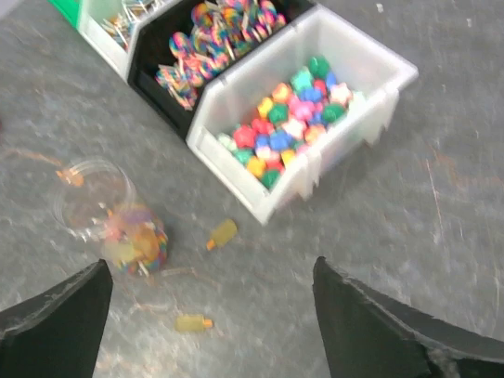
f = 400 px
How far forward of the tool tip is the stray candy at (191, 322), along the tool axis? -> Roughly 80 mm.
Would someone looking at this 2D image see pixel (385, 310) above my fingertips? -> No.
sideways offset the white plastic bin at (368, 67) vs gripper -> 145 mm to the right.
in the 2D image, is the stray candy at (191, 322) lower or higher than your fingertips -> Lower.
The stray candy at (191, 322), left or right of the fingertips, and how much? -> 20 mm to the left.
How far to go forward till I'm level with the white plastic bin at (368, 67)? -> Roughly 269 mm.
